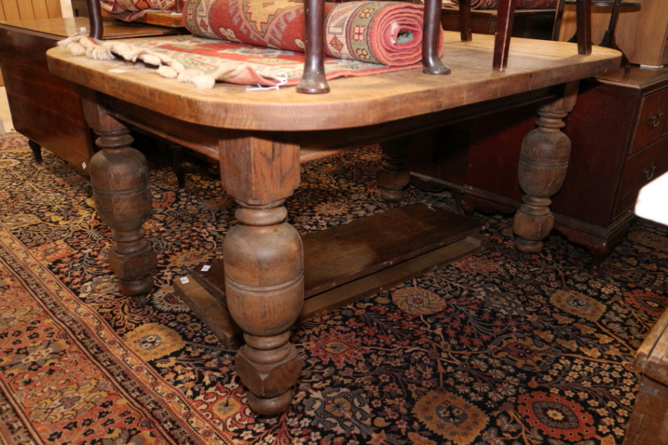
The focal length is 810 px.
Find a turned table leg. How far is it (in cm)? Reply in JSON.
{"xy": [264, 266], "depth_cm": 199.0}
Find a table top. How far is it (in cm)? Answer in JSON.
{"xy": [346, 90], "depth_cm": 188.5}
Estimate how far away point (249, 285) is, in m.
2.02
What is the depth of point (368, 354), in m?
2.60
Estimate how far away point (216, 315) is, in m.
2.67
